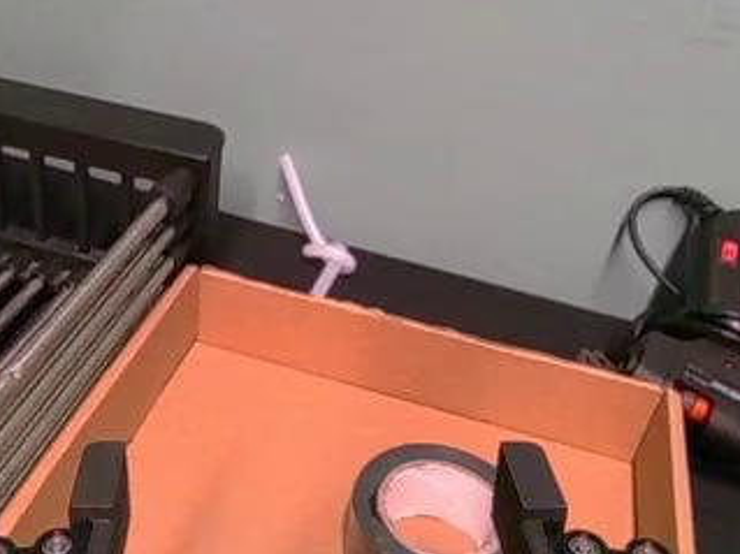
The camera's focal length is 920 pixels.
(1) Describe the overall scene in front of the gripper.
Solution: An open, shallow orange-brown box sits on a dark surface against a plain grey wall, with a roll of dark tape inside it. A black rack-like object with metal rods is on the left, and black equipment with cables and red lights is on the right. A pale knotted strip stands behind the box, and two dark gripper fingers reach in from the bottom.
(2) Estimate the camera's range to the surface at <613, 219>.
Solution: Around 45.7cm.
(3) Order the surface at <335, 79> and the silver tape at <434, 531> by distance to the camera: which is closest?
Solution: The silver tape at <434, 531>.
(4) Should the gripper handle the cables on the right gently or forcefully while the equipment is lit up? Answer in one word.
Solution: Gently
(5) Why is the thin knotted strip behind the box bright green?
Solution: It isn't green; the knotted strip is a pale pinkish-white.
